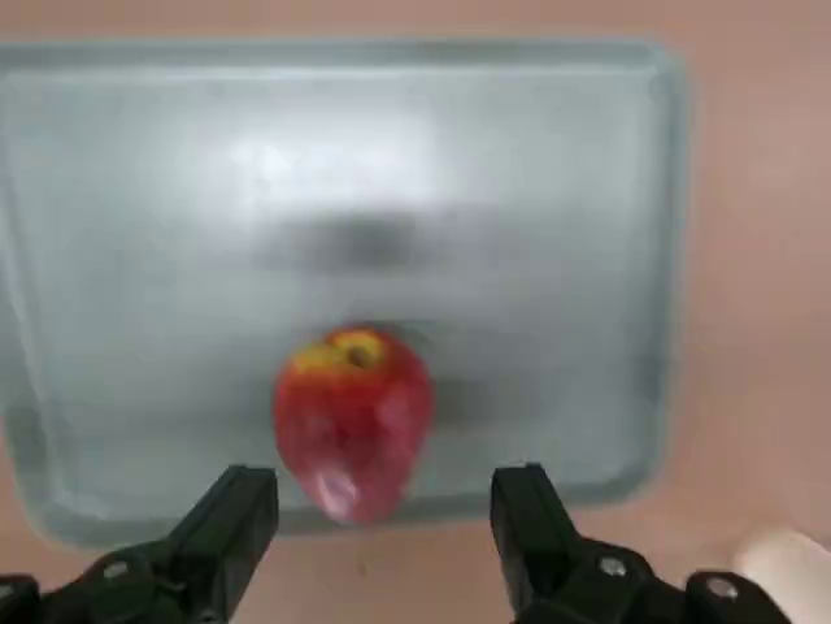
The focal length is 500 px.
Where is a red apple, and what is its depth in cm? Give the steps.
Pixel: (353, 421)
Endpoints: (314, 502), (381, 331)
Span in the image = sqrt((381 - 314)^2 + (502 - 331)^2) = 184 px
True span ≈ 8.2 cm
Depth = focal length * true span / span in the image = 500 * 8.2 / 184 = 22.3 cm
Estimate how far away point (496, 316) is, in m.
0.27
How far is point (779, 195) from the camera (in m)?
0.28
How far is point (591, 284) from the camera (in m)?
0.28
